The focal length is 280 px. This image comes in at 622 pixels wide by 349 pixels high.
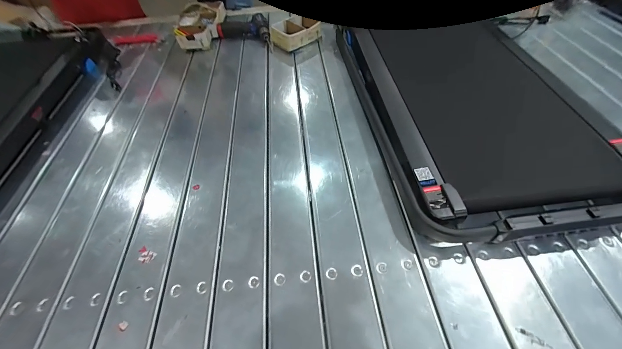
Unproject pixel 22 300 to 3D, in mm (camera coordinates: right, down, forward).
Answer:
(-572, 250, 558)

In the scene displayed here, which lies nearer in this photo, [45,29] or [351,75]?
[351,75]

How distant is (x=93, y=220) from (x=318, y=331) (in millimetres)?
580

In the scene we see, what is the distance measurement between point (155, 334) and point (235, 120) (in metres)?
0.589

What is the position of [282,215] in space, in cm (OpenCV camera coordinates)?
(-6.4, 9.3, 63.8)

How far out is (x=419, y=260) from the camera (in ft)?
1.816

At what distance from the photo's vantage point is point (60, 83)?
1019mm

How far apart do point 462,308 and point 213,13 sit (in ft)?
4.737

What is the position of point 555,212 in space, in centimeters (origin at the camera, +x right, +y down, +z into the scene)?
(46.5, 7.3, 53.0)

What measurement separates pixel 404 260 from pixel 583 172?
454 millimetres

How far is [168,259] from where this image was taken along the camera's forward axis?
0.586 meters

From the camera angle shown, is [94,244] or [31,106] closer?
[94,244]

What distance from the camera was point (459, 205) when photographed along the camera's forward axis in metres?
0.539

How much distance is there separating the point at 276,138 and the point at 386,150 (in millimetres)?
309

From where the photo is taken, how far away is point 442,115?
776 millimetres

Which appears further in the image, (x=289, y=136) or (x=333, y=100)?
(x=333, y=100)

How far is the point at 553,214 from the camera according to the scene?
1.708 ft

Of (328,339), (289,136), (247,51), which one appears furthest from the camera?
(247,51)

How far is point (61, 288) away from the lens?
55.6cm

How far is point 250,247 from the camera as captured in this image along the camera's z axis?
58.9cm

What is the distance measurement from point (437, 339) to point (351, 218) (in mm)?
265

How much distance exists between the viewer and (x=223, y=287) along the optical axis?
0.539 m

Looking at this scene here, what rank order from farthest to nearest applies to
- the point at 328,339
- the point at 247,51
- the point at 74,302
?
the point at 247,51 > the point at 74,302 > the point at 328,339
